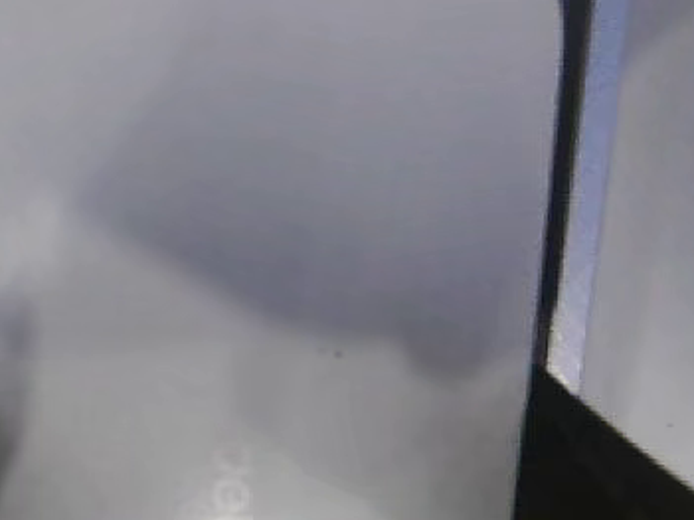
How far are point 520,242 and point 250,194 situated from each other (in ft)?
0.09

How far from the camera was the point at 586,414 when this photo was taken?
0.342ft

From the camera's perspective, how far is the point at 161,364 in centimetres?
10.0

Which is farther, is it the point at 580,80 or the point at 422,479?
the point at 580,80

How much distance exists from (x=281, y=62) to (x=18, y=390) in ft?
0.14

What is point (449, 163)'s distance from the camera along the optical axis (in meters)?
0.10

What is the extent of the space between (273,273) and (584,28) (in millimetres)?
60

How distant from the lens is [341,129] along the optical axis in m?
0.10

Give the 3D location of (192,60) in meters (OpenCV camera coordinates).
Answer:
(-0.015, -0.019, 0.092)

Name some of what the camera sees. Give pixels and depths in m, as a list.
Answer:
- eraser [248, 234]: 0.097 m

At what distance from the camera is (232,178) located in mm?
95

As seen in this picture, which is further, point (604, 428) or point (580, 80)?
point (580, 80)

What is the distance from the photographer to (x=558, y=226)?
0.14 metres

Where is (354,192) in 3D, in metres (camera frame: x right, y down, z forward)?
(0.001, -0.007, 0.096)

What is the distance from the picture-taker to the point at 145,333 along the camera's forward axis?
0.10 meters

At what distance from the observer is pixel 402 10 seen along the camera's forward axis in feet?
0.30

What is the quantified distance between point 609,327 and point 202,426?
7.3 cm
